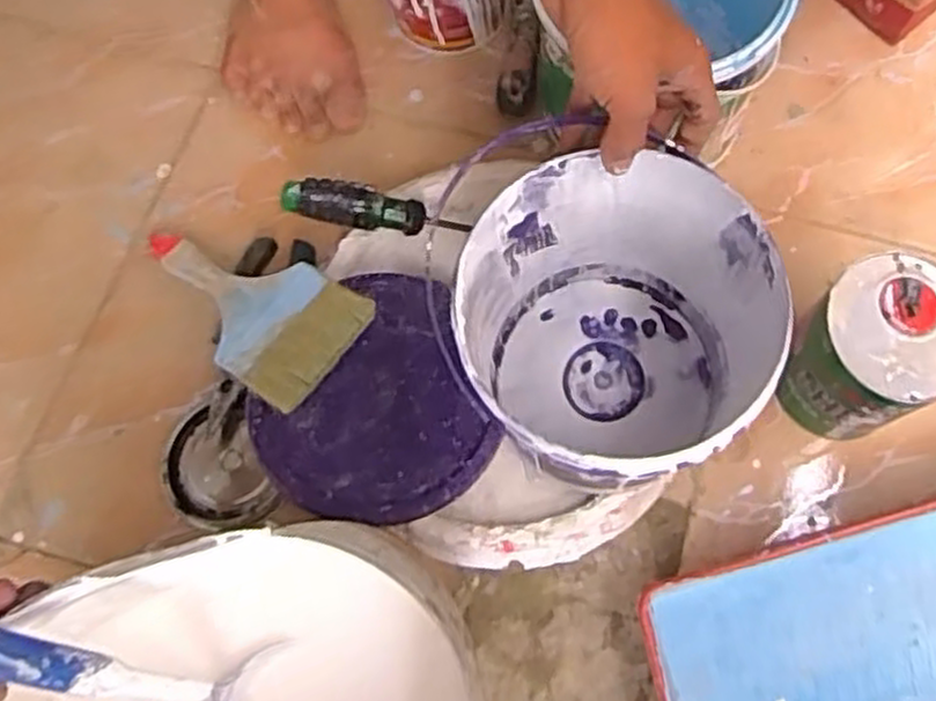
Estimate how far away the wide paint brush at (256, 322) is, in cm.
64.4
